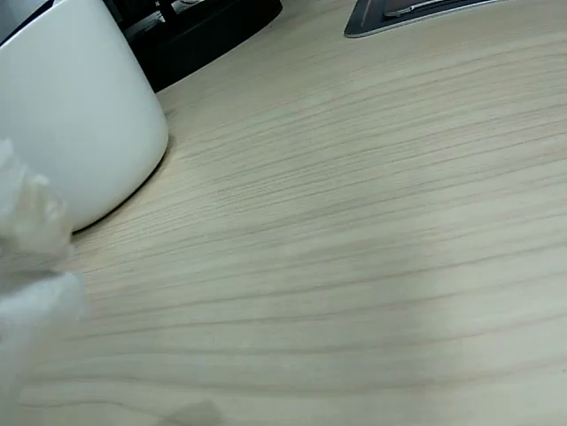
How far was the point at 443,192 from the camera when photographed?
11.4 centimetres

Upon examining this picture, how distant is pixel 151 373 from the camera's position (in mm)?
111

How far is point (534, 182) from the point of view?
0.102 meters

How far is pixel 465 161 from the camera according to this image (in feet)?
0.391

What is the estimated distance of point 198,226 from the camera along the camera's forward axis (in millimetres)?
154

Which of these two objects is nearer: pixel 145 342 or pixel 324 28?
pixel 145 342

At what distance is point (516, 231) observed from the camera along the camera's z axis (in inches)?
3.73

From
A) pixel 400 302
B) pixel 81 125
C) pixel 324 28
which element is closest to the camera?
pixel 400 302

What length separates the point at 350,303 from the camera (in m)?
0.101

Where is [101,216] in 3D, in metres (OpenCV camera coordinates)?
(-0.082, -0.003, 0.195)

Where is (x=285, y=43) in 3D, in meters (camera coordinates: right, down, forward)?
(-0.012, -0.100, 0.276)

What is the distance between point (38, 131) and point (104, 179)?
0.035 m

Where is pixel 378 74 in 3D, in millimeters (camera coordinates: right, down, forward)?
(26, -54, 183)

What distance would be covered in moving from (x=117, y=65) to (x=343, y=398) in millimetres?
153

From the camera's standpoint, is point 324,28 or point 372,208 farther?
point 324,28

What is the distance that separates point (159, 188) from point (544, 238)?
0.145 m

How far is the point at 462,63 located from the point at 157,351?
12.8 cm

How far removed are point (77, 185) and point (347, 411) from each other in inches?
5.56

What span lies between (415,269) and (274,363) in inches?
1.28

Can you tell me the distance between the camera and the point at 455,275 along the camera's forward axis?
94 millimetres

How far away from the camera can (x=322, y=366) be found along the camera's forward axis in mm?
92

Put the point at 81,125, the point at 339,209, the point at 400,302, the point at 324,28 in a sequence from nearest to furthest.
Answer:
the point at 400,302
the point at 339,209
the point at 81,125
the point at 324,28

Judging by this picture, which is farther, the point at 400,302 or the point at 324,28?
the point at 324,28
